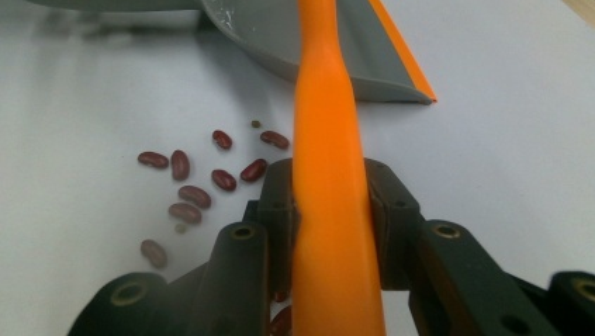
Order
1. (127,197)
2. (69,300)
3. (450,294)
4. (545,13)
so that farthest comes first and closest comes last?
1. (545,13)
2. (127,197)
3. (69,300)
4. (450,294)

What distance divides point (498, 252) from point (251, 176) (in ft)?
0.433

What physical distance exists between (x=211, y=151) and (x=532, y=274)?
176mm

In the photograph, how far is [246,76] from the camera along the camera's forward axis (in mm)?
205

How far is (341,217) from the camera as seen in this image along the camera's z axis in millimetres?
78

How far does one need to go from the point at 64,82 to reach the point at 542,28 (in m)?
0.382

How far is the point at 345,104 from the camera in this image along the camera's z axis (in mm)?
93

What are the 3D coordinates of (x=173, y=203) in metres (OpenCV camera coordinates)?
(-0.061, 0.017, 0.152)

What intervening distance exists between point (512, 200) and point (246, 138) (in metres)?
0.155

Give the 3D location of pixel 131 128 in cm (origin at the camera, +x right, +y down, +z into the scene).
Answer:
(-9.5, -2.2, 17.4)

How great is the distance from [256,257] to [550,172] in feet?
0.670

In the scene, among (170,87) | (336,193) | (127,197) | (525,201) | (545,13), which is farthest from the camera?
(545,13)

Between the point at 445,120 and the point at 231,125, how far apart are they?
0.138m

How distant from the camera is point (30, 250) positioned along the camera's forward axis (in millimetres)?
134

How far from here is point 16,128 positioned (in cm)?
16.7

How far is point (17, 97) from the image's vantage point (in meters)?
0.178

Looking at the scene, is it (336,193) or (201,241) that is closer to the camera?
(336,193)

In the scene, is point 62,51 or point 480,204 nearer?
point 480,204

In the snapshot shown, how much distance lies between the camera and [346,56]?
0.732 feet

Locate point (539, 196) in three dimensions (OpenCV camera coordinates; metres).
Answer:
(0.139, 0.016, 0.175)

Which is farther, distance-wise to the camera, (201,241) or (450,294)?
(201,241)

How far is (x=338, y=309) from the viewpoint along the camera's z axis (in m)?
0.068

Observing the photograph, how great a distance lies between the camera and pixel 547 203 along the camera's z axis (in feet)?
0.565
